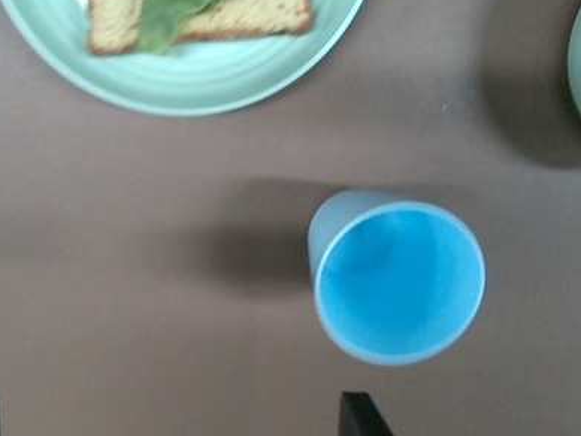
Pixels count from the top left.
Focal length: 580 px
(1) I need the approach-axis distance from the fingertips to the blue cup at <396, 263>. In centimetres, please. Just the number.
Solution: 16.8
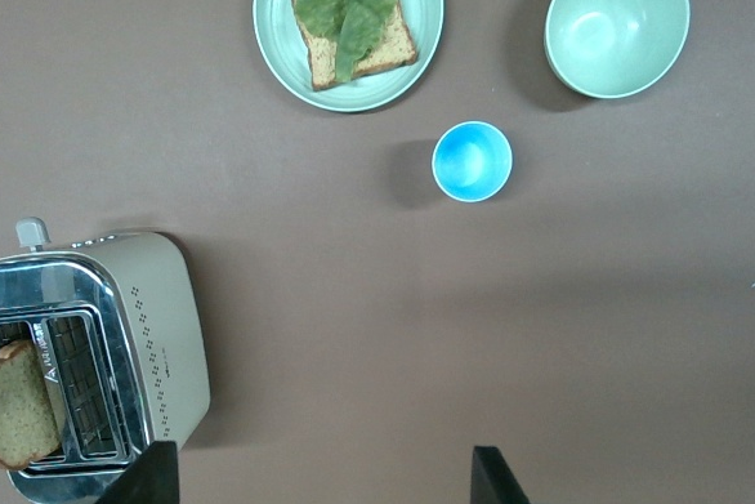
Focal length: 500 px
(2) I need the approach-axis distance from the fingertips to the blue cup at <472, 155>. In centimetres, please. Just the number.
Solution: 39.4
